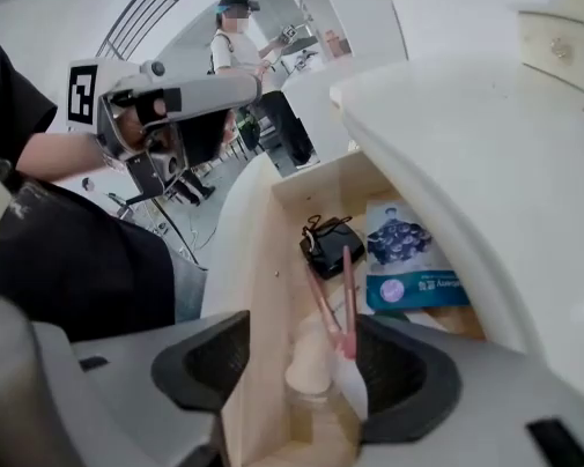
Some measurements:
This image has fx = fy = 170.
ok so the spot at <249, 386> and the spot at <271, 147>, which one is further away from the camera in this shot
Options: the spot at <249, 386> | the spot at <271, 147>
the spot at <271, 147>
ok so the spot at <446, 232> and the spot at <287, 314>, which one is further away from the camera in this shot
Options: the spot at <446, 232> | the spot at <287, 314>
the spot at <287, 314>
ok so the spot at <333, 294> and the spot at <345, 190>, which one is further away from the camera in this shot
Options: the spot at <333, 294> | the spot at <345, 190>
the spot at <345, 190>
How far does the spot at <249, 386> sit from the spot at <287, 314>?
Options: 90mm | 177mm | 690mm | 350mm
90mm
What distance separates the spot at <271, 147> from the spot at <446, 232>?
Options: 2467mm | 1149mm | 1684mm
2467mm
How far back from the lens is the spot at <266, 165>?
Options: 56mm | 268mm | 123mm
268mm
